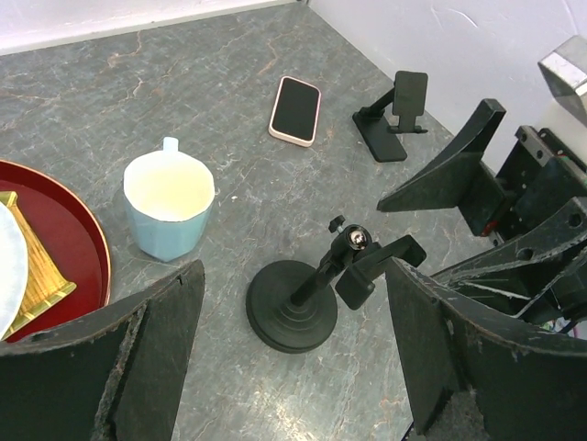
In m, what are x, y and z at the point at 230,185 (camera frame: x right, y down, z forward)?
(-0.094, -0.050, 0.498)

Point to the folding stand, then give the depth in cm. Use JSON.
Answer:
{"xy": [409, 95], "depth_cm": 57.5}

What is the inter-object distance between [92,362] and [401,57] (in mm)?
862

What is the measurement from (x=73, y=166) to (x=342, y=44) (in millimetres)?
614

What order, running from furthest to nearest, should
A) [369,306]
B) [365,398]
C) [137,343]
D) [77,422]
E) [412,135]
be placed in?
[412,135] → [369,306] → [365,398] → [137,343] → [77,422]

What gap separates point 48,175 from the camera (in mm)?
389

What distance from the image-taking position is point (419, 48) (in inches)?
29.73

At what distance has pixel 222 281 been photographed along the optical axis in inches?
16.65

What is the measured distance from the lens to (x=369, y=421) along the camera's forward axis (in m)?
0.40

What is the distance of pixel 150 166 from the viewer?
0.34m

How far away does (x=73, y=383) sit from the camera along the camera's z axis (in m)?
0.06

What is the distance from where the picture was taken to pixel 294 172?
0.55 metres

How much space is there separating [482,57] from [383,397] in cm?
64.3

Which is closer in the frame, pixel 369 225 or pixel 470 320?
pixel 470 320

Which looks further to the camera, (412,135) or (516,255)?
(412,135)

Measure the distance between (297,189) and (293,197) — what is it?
0.02 m

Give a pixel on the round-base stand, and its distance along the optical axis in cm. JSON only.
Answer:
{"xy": [292, 317], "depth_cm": 40.7}

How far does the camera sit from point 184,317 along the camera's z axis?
123 mm

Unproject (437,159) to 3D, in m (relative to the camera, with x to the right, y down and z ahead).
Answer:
(0.116, -0.052, 0.301)
